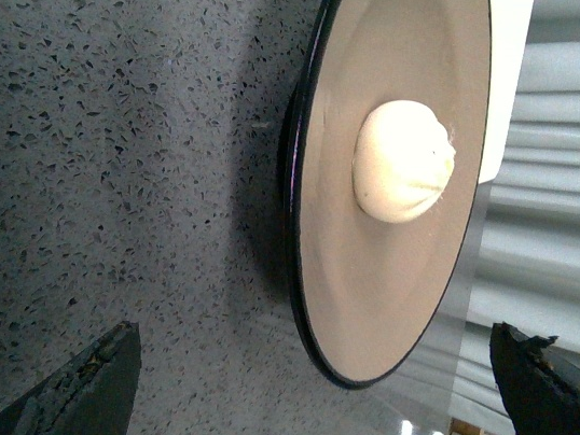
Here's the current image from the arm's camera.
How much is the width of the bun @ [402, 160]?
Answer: About 45 mm
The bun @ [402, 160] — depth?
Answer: About 186 mm
